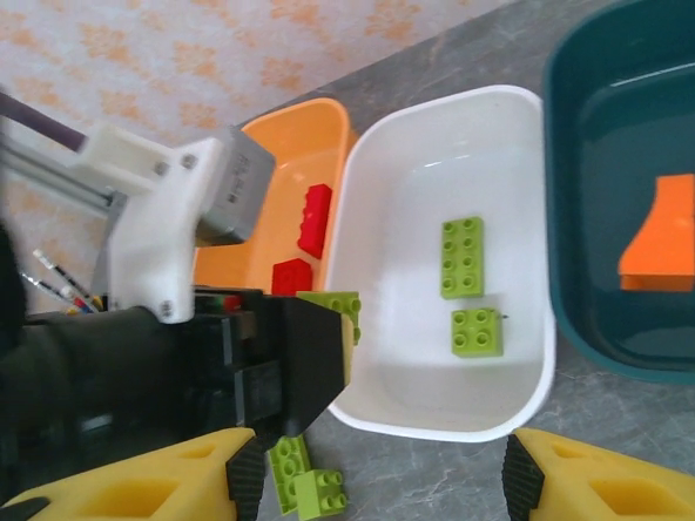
<question>If a loop walks image rows from top to bottom, which of the small lime brick at pixel (463, 275) or the lime green lego at pixel (322, 498) does it hit first?</question>
<answer>the small lime brick</answer>
<question>Is the claim 'the small lime brick at pixel (463, 275) is not on the right side of the photo' correct?</question>
<answer>no</answer>
<question>If the robot collected items in top-down order as shown in the photo, which of the small lime brick at pixel (463, 275) or the lime green lego at pixel (322, 498) would be collected later?</question>
<answer>the lime green lego</answer>
<question>If this photo were placed immediately to the right of another photo, would the white tub at pixel (460, 155) be closer to the join than to this photo's outer edge?</question>
<answer>no</answer>
<question>If the gripper must move toward the lime green lego at pixel (322, 498), should it shift right or left in this view?</question>
<answer>left</answer>
